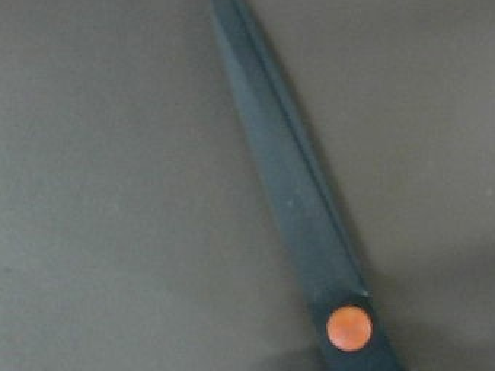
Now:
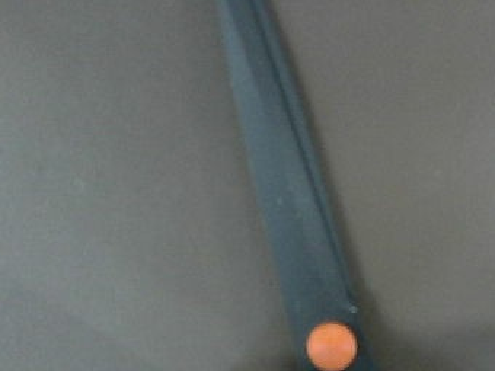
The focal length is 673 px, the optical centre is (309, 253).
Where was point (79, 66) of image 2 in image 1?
[102, 103]
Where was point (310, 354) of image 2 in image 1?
[331, 336]
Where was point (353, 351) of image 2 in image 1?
[368, 330]
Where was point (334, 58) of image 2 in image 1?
[324, 71]
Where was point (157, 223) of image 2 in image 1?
[184, 233]
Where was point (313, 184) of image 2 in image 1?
[318, 185]
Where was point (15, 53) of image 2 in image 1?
[45, 97]
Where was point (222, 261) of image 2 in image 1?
[244, 261]
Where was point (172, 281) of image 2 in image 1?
[202, 284]
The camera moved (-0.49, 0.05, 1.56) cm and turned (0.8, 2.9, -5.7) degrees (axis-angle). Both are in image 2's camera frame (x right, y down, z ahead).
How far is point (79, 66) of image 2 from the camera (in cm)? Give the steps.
Match in image 1: (102, 103)
Lens distortion: small
With the camera's turn undone = (102, 103) rotated by (-0.8, -2.9, 5.7) degrees = (81, 89)
Parallax in y = 89 − 66 = 23 px
Pixels from centre = 89 − 253 = -164 px
Depth = (focal length × move down − pixels from centre × move ahead) / parallax = (673 × 0.05 − (-164) × 1.56) / 23 = (33.65 − (-255.84)) / 23 = 289.49 / 23 = 12.6 cm
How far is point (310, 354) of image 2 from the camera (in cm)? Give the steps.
Match in image 1: (331, 336)
Lens distortion: small
With the camera's turn undone = (331, 336) rotated by (-0.8, -2.9, 5.7) degrees = (288, 346)
Parallax in x = 288 − 310 = -22 px
Pixels from centre = 288 − 309 = -21 px
Depth = (focal length × move right − pixels from centre × move ahead) / parallax = (673 × (-0.49) − (-21) × 1.56) / (-22) = (-329.77 − (-32.76)) / (-22) = -297.01 / (-22) = 13.5 cm
